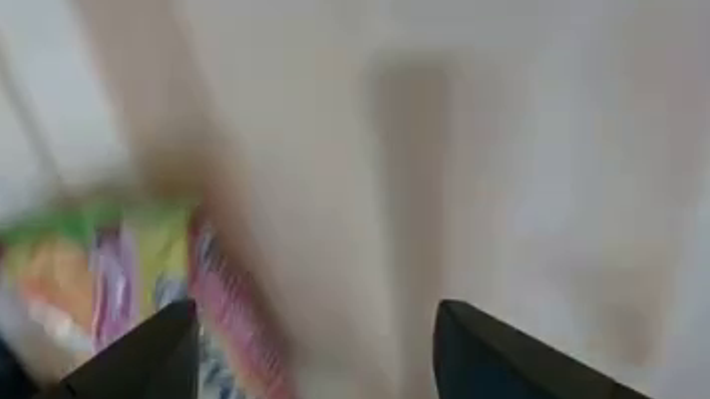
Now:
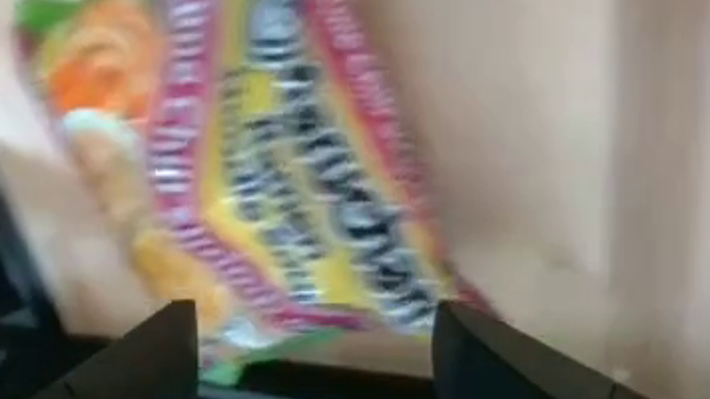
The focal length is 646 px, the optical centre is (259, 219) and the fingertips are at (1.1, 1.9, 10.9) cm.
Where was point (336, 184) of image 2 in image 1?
[219, 378]
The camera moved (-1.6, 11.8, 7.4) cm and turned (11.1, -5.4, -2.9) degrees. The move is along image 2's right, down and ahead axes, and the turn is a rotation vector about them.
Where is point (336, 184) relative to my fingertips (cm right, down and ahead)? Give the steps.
In image 1: (219, 378)
Lens distortion: small
Corrected for the turn = (219, 378) rotated by (-11.1, 5.4, 2.9) degrees = (268, 518)
Shift in y = 518 − 184 = 334 px
Pixels from centre = 518 − 219 = 299 px
Depth = (focal length × move down − pixels from centre × move ahead) / shift = (646 × 11.8 − 299 × 7.4) / 334 = (7622.8 − 2212.6) / 334 = 5410.2 / 334 = 16.2 cm
Right of the camera = (x − centre x) × depth / focal length = (336 − 259) × 16.2 / 646 = 1.9 cm
Down from the camera = (y − centre y) × depth / focal length = (184 − 219) × 16.2 / 646 = -0.9 cm
Offset = (right, down, depth) − fingertips = (1.9, -0.9, 16.2) − (1.1, 1.9, 10.9) = (0.8, -2.8, 5.3) cm
Between the fingers? no
